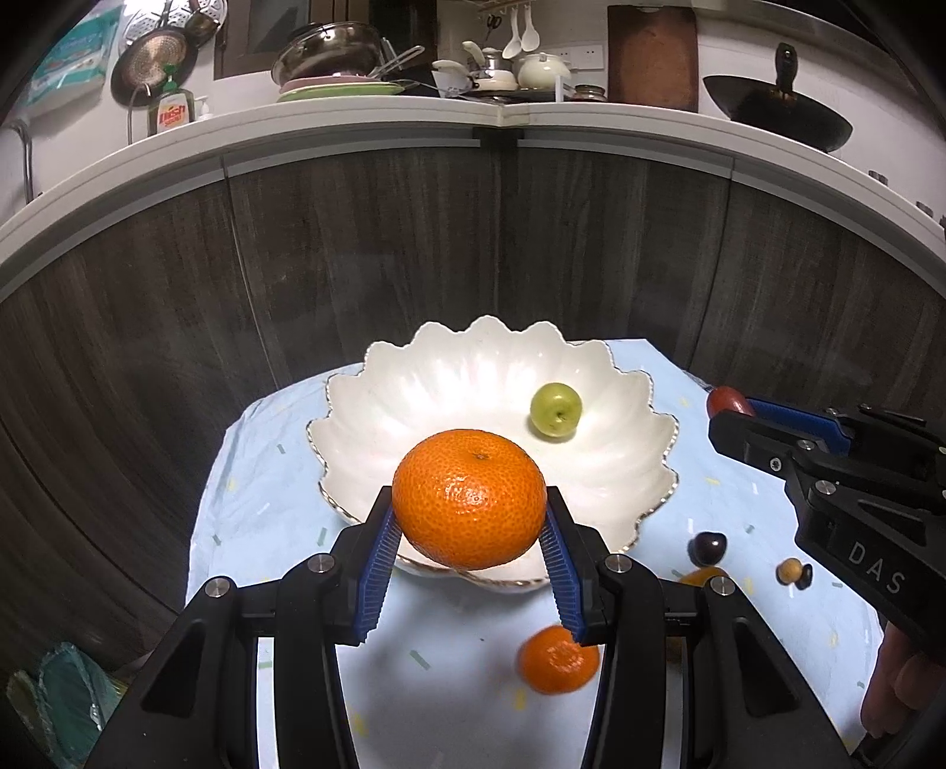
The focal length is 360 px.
If the gripper always grabs whichever remaining object is closest to the camera, would it grab the large orange mandarin at [467, 492] earlier than the dark cherry at [708, 548]?
yes
If I drag the dark cherry at [708, 548] straight away from the large orange mandarin at [467, 492], which way does it move in the image, left or right?
right
Were the two exactly the same model, which would appear tinier in this gripper's view, the dark cherry at [708, 548] or the large orange mandarin at [467, 492]?
the dark cherry
If the dark cherry at [708, 548] is pushed straight away from the large orange mandarin at [467, 492], which way does the dark cherry at [708, 548] slide in the image, left or right?
right
